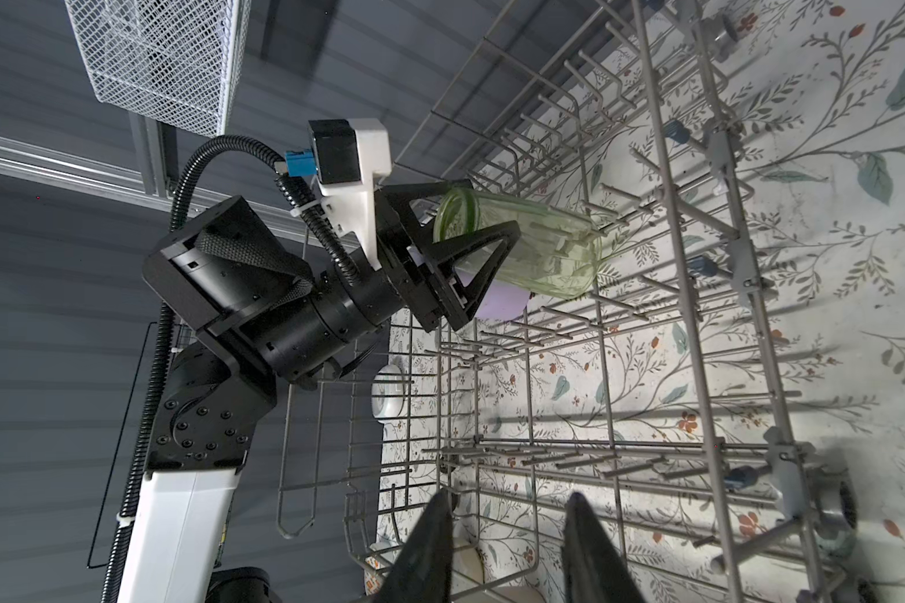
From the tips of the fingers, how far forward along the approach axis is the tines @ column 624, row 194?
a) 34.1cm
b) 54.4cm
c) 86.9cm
a
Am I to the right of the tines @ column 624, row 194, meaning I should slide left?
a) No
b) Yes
a
